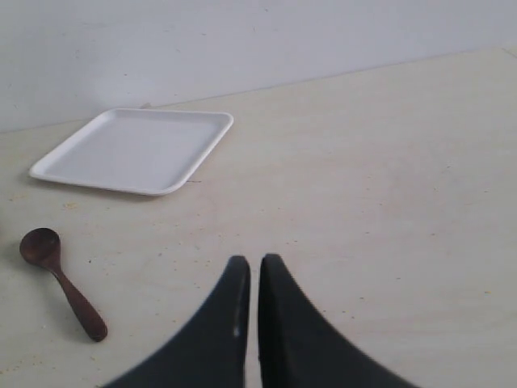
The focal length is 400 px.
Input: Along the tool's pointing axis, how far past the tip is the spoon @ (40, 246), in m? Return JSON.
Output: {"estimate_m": 0.279}
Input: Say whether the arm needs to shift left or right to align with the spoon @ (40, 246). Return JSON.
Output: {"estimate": "left"}
